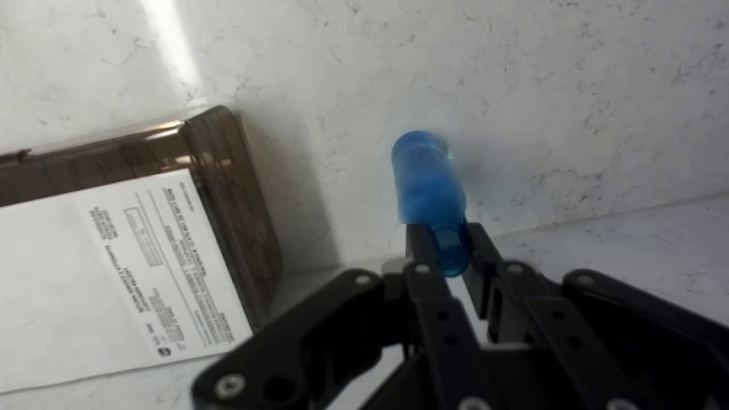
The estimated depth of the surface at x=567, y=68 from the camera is 10.0 in.
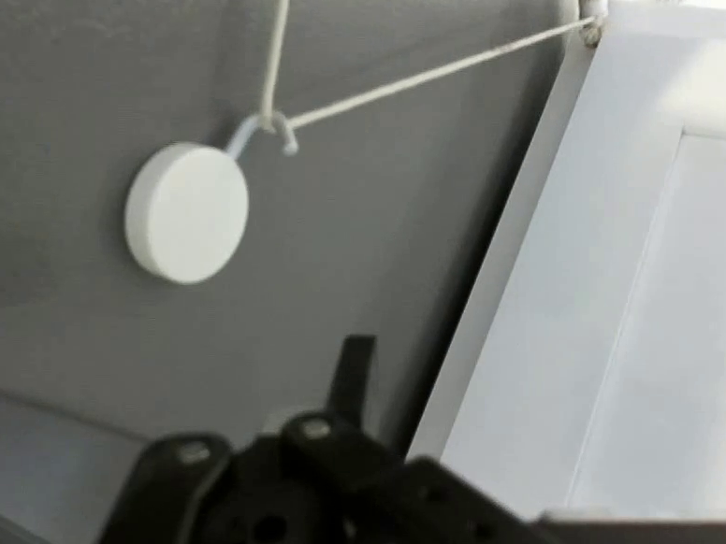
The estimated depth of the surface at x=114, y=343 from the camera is 6.7 in.
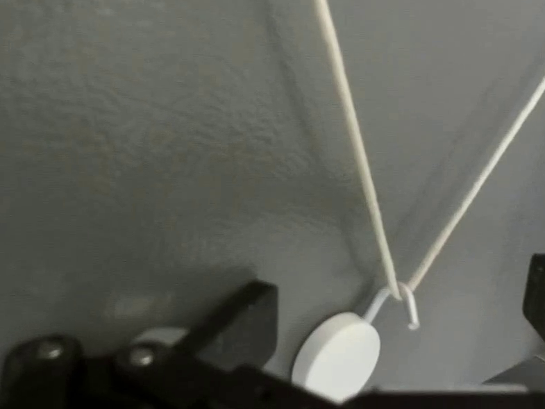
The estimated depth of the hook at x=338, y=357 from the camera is 6.3 in.
